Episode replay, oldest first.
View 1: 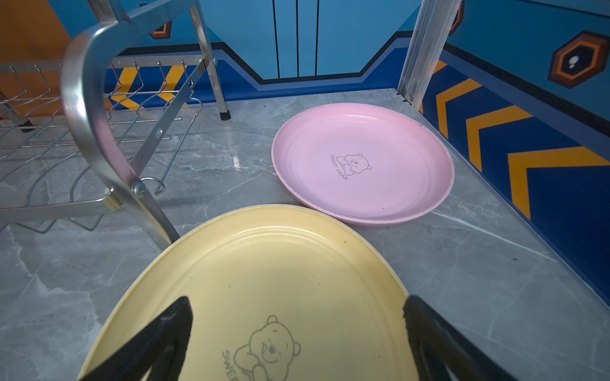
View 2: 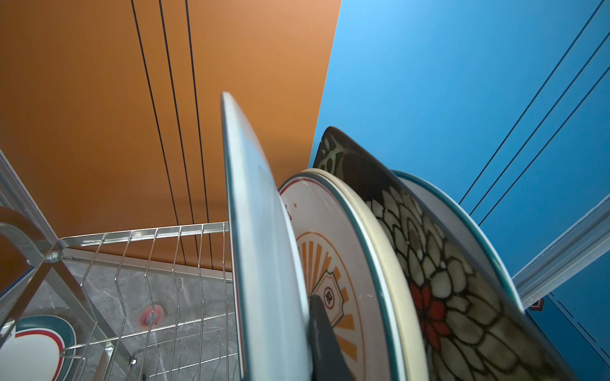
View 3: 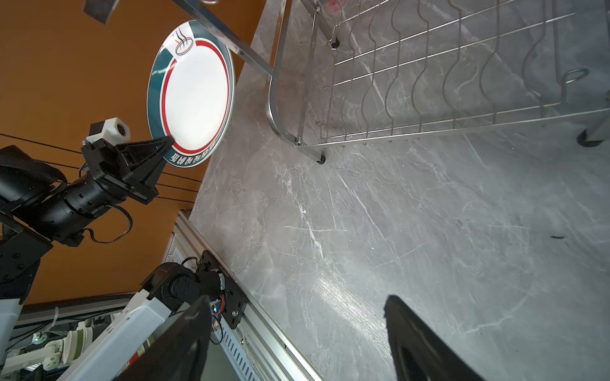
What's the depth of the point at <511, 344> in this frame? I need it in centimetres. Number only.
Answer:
21.7
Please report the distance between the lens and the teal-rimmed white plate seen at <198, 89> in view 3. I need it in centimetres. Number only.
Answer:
33.2
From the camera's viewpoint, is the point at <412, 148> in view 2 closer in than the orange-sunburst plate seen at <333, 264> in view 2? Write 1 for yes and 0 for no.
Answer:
0
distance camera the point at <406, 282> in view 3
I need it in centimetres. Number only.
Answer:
28.2
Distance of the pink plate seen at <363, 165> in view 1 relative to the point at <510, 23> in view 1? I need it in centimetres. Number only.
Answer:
24.8
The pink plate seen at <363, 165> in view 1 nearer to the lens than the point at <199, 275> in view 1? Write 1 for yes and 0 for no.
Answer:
0
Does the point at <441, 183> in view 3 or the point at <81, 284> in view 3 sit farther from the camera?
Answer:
point at <81, 284> in view 3
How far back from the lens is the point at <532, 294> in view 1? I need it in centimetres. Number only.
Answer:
16.8
